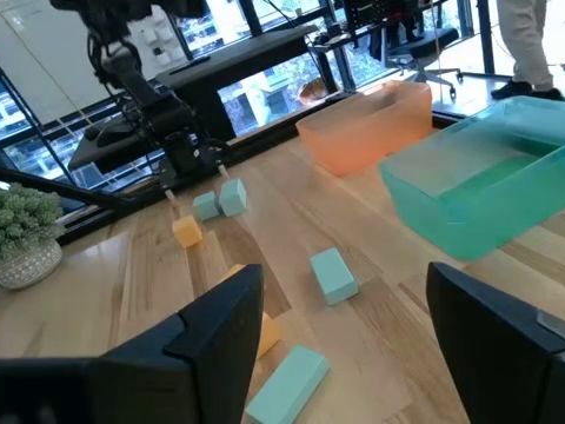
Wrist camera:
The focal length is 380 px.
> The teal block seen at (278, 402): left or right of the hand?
left
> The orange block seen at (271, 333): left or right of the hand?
left
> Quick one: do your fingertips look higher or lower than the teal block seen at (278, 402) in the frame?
higher
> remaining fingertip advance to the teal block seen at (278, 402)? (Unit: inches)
4.1 in
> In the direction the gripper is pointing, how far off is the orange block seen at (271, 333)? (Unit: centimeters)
17.0 cm
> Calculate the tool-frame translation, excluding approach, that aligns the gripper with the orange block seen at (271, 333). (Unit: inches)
left by 1.8 in, then down by 6.0 in
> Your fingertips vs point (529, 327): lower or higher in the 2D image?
higher
